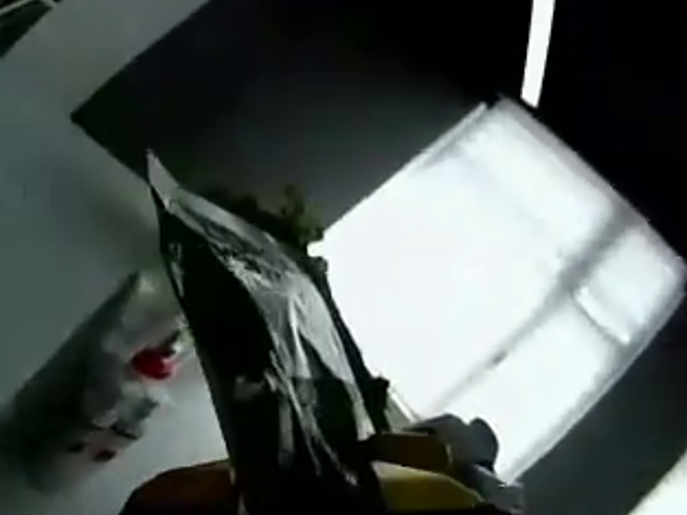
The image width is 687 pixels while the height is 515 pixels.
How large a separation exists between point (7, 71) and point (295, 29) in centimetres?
288.7

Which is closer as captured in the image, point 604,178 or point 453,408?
point 453,408

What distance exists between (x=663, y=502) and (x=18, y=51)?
15.040ft

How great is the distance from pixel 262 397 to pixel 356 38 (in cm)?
356.6

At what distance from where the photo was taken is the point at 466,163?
110.23 inches

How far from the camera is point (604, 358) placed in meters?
2.257

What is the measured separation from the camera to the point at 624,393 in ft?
7.029

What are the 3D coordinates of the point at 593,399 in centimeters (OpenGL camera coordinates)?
(138.2, -77.3, -219.1)

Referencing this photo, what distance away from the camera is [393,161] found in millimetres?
2871

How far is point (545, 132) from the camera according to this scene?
2.760 m

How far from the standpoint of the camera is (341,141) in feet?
9.730

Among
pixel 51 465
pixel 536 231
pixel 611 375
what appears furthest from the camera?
pixel 536 231

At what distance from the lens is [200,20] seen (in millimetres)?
3463

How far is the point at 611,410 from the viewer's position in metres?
2.126

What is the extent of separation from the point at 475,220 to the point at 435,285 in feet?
1.536

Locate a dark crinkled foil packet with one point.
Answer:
(264,367)

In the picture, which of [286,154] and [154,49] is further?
[154,49]

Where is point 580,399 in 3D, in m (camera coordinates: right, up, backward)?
(1.308, -0.772, -2.216)
